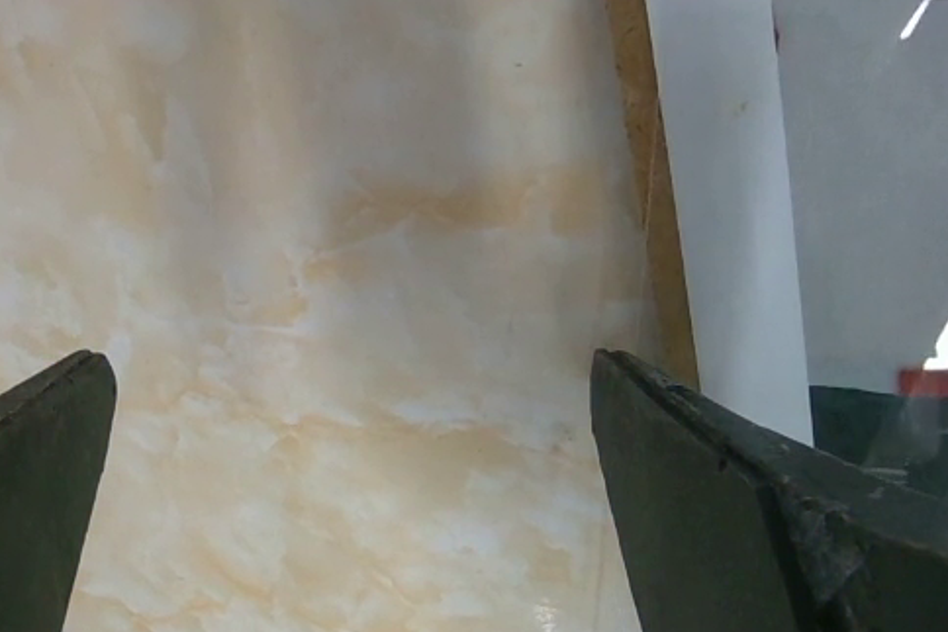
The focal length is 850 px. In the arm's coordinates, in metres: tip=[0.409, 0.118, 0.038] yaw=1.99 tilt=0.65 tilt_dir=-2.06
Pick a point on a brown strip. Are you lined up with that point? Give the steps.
Brown strip: pixel (645, 130)
Going straight down, the gripper lands at: (394, 321)
Error right in the picture ≈ 0.042 m
Error up in the picture ≈ 0.044 m
Picture right, in the arm's axes = (cos(yaw), sin(yaw)) = (cos(1.99), sin(1.99)) = (-0.407, 0.913)
Picture up, in the arm's axes = (-sin(yaw), cos(yaw)) = (-0.913, -0.407)
Move = error right * picture right + error up * picture up = 0.042 * (-0.407, 0.913) + 0.044 * (-0.913, -0.407) = (-0.057, 0.020) m
Goal = tip + move = (0.409, 0.118) + (-0.057, 0.020) = (0.352, 0.138) m
Distance to move = sqrt((-0.057)^2 + 0.020^2) = 0.060 m
Lined up (within 0.02 m)? 0.060 >= 0.02, so no
